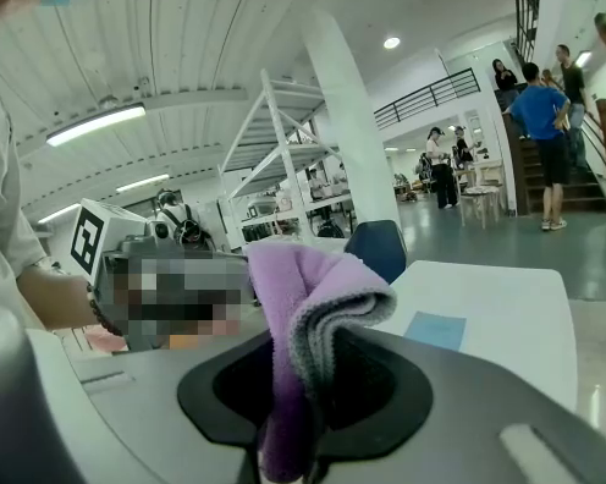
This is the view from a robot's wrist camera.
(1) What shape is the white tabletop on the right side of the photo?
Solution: It is roughly rectangular with rounded corners.
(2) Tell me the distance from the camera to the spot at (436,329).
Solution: 0.41 m
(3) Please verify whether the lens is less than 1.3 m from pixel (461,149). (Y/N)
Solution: N
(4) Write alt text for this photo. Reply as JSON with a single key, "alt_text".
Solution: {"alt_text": "A gripper holds a folded purple and grey cloth in a large white room, with people standing near a staircase in the background."}
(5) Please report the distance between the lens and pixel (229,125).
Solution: 2.96 m
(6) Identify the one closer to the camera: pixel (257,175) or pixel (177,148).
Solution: Pixel (257,175)
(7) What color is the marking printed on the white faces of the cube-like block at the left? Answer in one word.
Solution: Black
